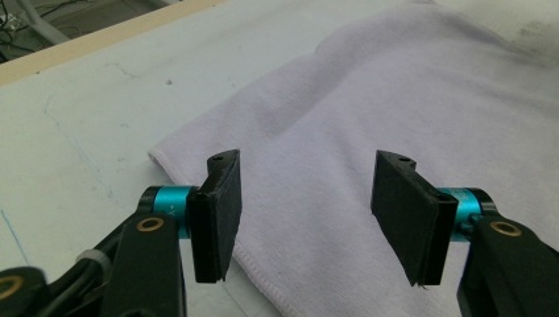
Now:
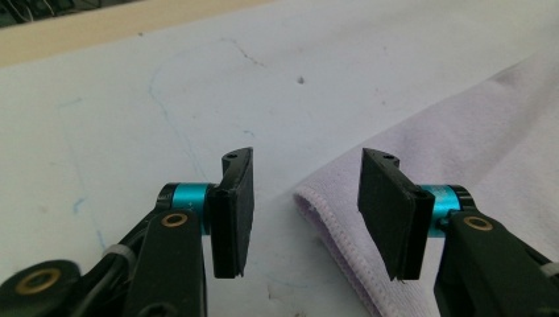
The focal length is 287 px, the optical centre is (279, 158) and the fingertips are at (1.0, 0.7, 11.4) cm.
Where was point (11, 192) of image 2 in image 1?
out of view
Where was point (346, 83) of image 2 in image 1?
[205, 78]
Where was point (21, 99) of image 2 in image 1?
out of view
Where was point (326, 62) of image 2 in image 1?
[191, 66]
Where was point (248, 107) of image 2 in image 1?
[125, 108]
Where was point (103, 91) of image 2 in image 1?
[5, 118]
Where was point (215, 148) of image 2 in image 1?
[97, 140]
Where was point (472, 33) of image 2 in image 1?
[315, 24]
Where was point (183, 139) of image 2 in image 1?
[72, 139]
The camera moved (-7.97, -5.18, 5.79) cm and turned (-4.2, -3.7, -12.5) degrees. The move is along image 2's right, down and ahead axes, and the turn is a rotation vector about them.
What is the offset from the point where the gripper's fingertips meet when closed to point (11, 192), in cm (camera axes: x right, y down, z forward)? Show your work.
Same point in image 1: out of view, so can't triangulate
Depth by eye ≈ 13.8 cm
Right of the camera = (x - centre x) * depth / focal length = (11 - 279) * 13.8 / 287 = -12.9 cm
Down from the camera = (y - centre y) * depth / focal length = (192 - 158) * 13.8 / 287 = 1.6 cm
Offset = (right, down, depth) - fingertips = (-12.9, 1.6, 13.8) - (1.0, 0.7, 11.4) = (-13.9, 0.9, 2.4) cm
If I closed now, would that point be between the fingertips? no
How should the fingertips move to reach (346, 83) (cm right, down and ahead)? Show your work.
Same point in image 1: (205, 78)
Lens distortion: small
Corrected for the turn = (205, 78) rotated by (4.2, 3.7, 12.5) degrees = (244, 44)
Parallax in x = 244 - 346 = -102 px
Pixels from centre = 244 - 279 = -35 px
Depth = (focal length * move right - pixels from centre * move ahead) / parallax = (287 * (-7.97) - (-35) * 5.79) / (-102) = (-2287.39 - (-202.65)) / (-102) = -2084.74 / (-102) = 20.4 cm
Right of the camera = (x - centre x) * depth / focal length = (346 - 279) * 20.4 / 287 = 4.8 cm
Down from the camera = (y - centre y) * depth / focal length = (83 - 158) * 20.4 / 287 = -5.3 cm
Offset = (right, down, depth) - fingertips = (4.8, -5.3, 20.4) - (1.0, 0.7, 11.4) = (3.8, -6.0, 9.0) cm
If I closed now, would that point be between the fingertips? no
